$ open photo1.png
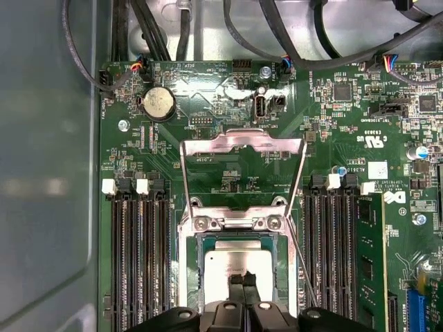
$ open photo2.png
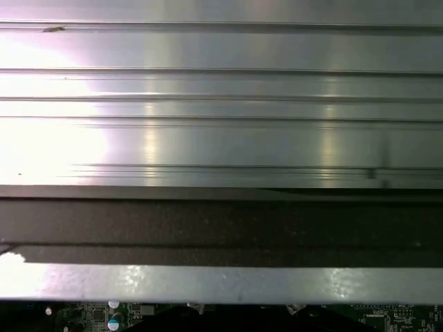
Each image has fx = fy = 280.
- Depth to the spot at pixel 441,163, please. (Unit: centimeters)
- approx. 23.4 cm
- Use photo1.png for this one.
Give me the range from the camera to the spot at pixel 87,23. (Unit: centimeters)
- approx. 16.8 cm
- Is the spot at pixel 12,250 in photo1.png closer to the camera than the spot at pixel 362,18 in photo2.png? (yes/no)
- yes
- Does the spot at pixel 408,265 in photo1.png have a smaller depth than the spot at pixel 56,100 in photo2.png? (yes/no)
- yes
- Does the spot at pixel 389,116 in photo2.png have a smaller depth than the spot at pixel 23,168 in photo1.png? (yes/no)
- no
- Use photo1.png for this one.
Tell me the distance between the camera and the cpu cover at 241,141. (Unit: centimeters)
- approx. 12.9 cm
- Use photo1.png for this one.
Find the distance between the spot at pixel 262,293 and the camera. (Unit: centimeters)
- approx. 16.7 cm
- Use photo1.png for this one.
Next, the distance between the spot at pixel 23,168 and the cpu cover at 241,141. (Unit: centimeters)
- approx. 9.5 cm
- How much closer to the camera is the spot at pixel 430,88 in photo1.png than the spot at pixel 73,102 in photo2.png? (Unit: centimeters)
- 5.1 cm
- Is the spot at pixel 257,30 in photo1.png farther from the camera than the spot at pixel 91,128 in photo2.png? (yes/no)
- no
